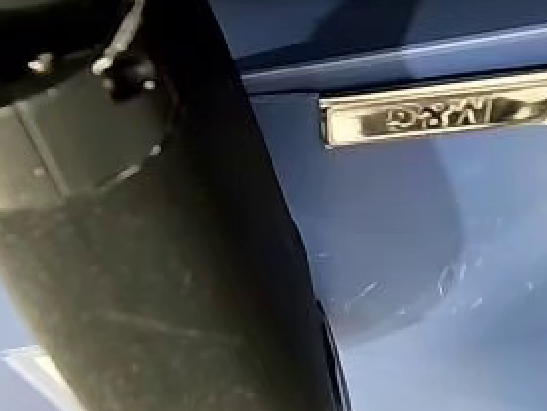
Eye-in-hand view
Find the distance between the spot at pixel (274,348) and the camera. Answer in inches.
Answer:
In camera coordinates, the spot at pixel (274,348) has a depth of 2.8 inches.
Estimate the camera's range to the spot at pixel (437,84). Answer in inches.
Answer:
Along the camera's viewing axis, the spot at pixel (437,84) is 3.2 inches out.
Quick one: depth of the spot at pixel (494,251), in inches?
Answer:
The distance between the lens and the spot at pixel (494,251) is 4.1 inches.
the depth at the spot at pixel (294,330), in inches?
Answer:
The range from the camera to the spot at pixel (294,330) is 2.9 inches.
Looking at this photo, is the spot at pixel (254,221) or the spot at pixel (381,159) farther from where the picture was taken?
Answer:
Of the two, the spot at pixel (254,221) and the spot at pixel (381,159), the farther is the spot at pixel (381,159).
How far from the camera would you say the spot at pixel (286,308) is, in inches?
Answer:
The depth of the spot at pixel (286,308) is 2.9 inches.
What's the 3D distance the spot at pixel (254,221) to the spot at pixel (274,348), in inches?
Answer:
The segment joining the spot at pixel (254,221) and the spot at pixel (274,348) has a length of 0.6 inches.
